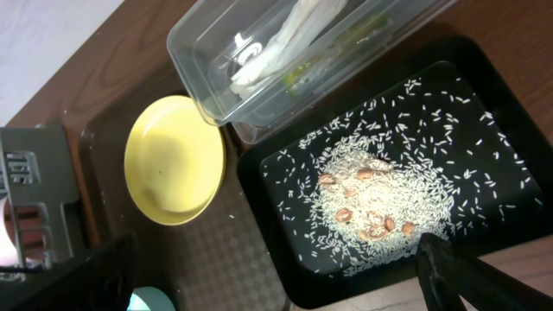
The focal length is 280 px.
Pointing the TCP at the black tray seen at x=452, y=60 means moving it in the image up.
The left/right displacement of the black tray seen at x=452, y=60 relative to the tool tip is 176 mm to the right.
The forward distance from the fingertips along the tool axis to the black tray seen at x=452, y=60 is 220 mm.
